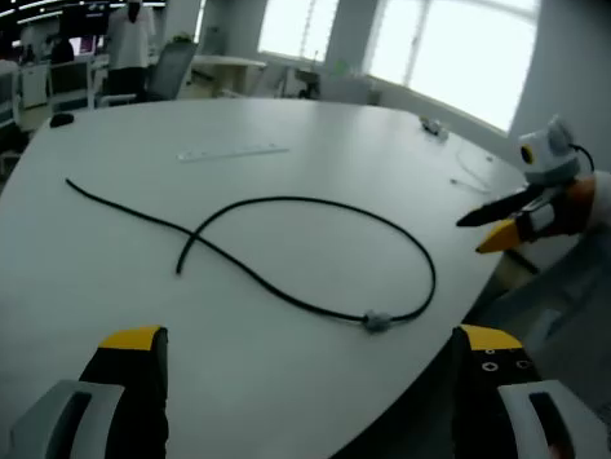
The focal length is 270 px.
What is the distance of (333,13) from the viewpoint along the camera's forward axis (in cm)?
252.0

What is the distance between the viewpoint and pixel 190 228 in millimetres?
382

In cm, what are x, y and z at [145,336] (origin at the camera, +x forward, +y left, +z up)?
(8.6, 6.1, -4.2)

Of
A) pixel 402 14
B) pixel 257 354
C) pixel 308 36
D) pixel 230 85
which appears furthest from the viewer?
pixel 230 85

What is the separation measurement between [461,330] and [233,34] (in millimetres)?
5743

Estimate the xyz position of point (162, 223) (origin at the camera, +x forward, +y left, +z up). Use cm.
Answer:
(36.8, 21.4, 0.6)

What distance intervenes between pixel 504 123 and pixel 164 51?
2.535m

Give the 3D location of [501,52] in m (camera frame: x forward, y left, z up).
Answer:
(1.466, -1.647, 1.433)

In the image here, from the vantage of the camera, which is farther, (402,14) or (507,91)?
(402,14)

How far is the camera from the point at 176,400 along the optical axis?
0.629ft

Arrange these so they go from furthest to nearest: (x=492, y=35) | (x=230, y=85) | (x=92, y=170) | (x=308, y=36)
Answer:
(x=230, y=85) > (x=308, y=36) > (x=492, y=35) > (x=92, y=170)

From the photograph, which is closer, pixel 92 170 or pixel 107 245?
pixel 107 245

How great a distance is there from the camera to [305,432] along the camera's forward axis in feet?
0.642

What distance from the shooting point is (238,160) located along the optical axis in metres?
0.594

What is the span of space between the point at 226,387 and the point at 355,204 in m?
0.414

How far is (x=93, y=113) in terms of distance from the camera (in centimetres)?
71.6

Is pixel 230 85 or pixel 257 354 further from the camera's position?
pixel 230 85

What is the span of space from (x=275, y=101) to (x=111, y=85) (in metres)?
1.877

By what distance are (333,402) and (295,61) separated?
389.5cm

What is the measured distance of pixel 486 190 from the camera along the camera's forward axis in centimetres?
82.6

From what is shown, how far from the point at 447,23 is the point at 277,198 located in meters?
2.561

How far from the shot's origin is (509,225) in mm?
240

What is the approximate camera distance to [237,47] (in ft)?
13.726
